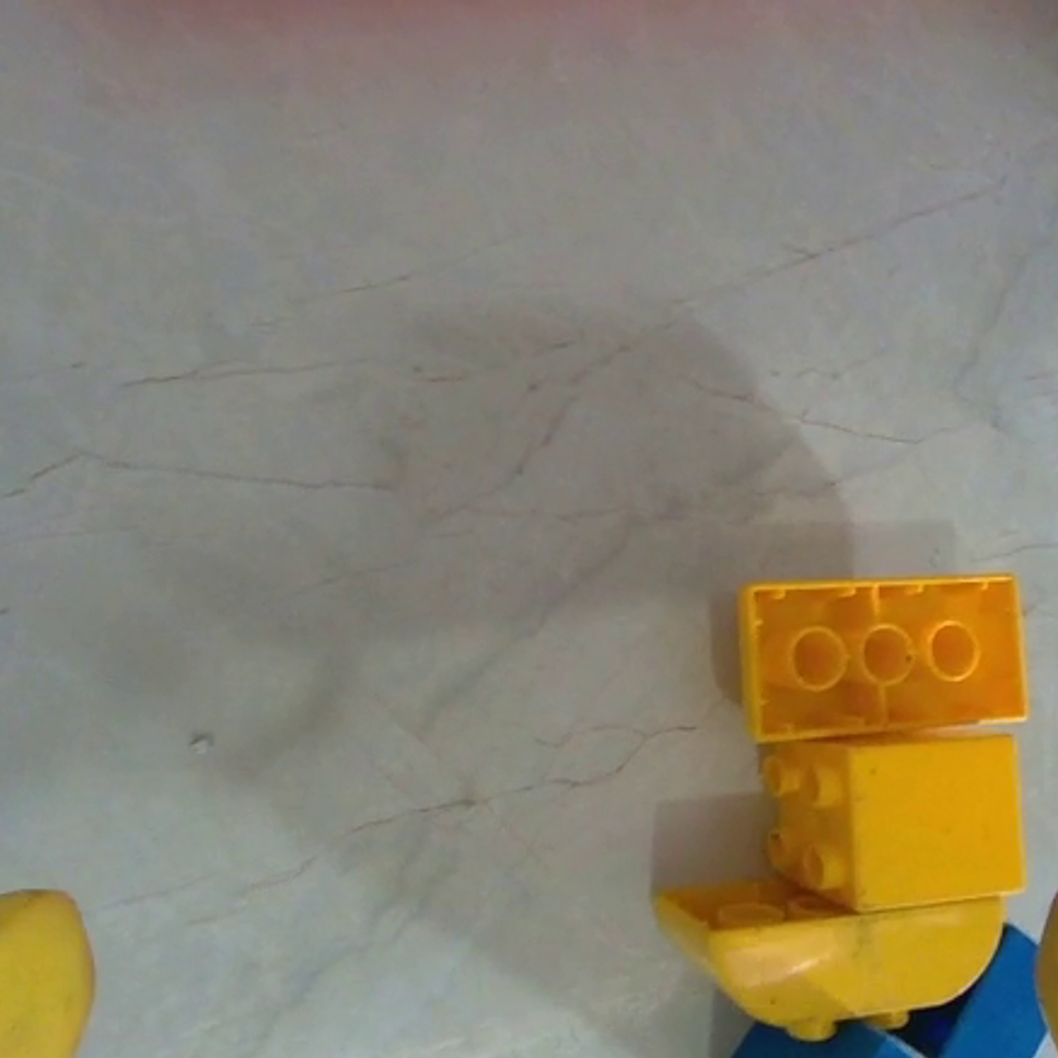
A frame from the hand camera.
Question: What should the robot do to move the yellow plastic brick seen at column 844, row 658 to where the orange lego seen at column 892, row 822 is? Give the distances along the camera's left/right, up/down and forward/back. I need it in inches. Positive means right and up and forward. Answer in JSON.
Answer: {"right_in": 0.2, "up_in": -1.2, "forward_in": -0.5}

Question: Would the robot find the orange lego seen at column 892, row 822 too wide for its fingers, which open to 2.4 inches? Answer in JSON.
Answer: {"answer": false}

